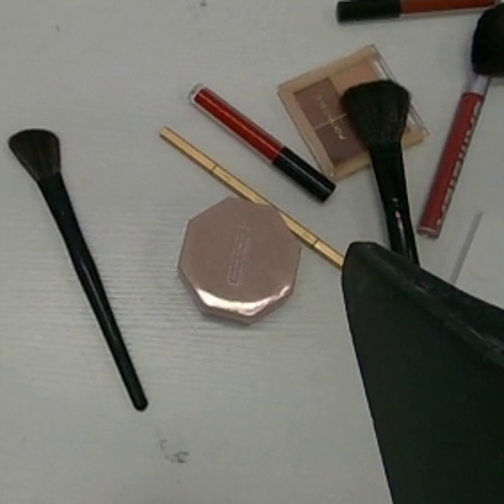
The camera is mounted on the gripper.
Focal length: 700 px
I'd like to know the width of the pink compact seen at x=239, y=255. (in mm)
About 62 mm, judging by the image.

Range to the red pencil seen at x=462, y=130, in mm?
The red pencil seen at x=462, y=130 sits about 408 mm away.

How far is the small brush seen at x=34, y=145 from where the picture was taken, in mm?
Looks like 413 mm.

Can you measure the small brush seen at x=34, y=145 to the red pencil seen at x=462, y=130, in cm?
My estimate is 25.2 cm.

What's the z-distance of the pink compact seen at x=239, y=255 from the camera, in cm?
Roughly 37.1 cm.

